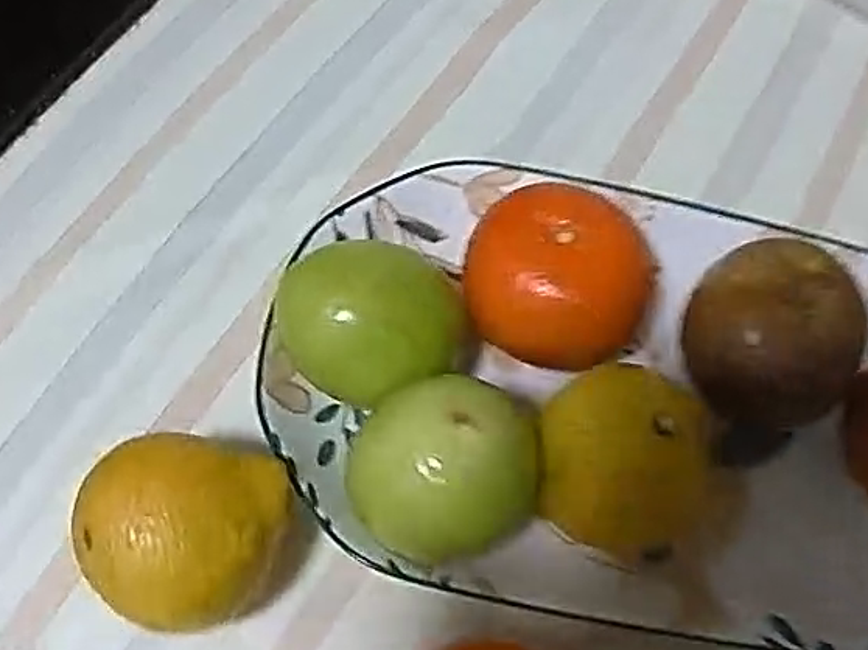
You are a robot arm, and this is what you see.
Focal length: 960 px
Input: For the log: distance between the patterned oval tray at pixel (795, 568) and the green apple at pixel (441, 476)? Give it in inches.
Output: 5.5 inches
Input: What's the actual width across the green apple at pixel (441, 476)? Give it in inches.
Output: 2.2 inches
Input: For my depth test, please say which of the patterned oval tray at pixel (795, 568) and the green apple at pixel (441, 476) is the farther object.
Output: the patterned oval tray
